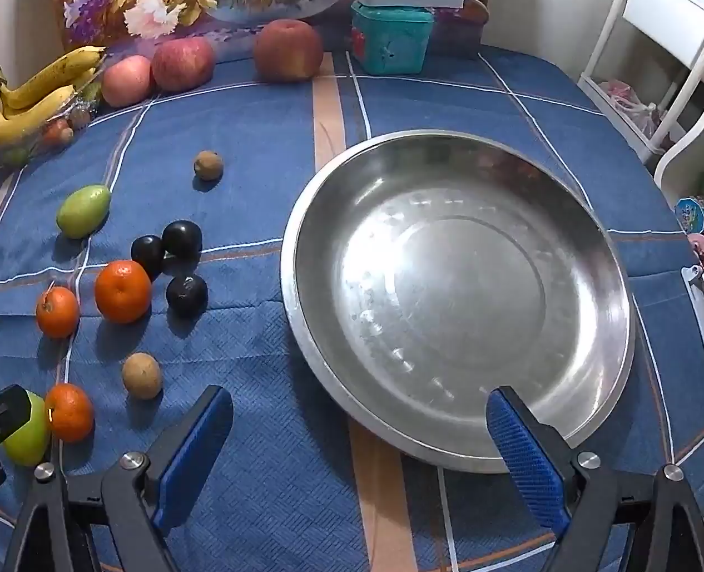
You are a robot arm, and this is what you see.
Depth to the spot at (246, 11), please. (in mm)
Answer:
306 mm
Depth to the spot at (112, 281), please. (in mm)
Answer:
169 mm
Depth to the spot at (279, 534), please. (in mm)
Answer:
138 mm
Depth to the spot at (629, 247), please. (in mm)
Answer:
241 mm
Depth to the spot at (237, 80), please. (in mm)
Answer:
326 mm
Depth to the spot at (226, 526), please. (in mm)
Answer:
138 mm
